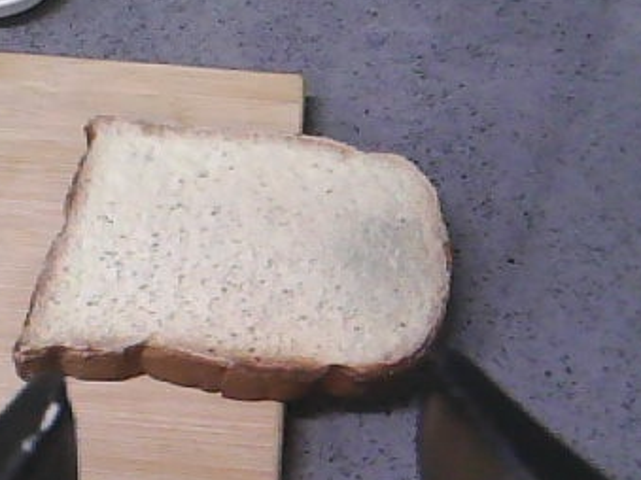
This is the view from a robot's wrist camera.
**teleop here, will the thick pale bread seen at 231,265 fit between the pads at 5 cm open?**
no

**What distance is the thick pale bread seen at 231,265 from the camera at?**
0.319 m

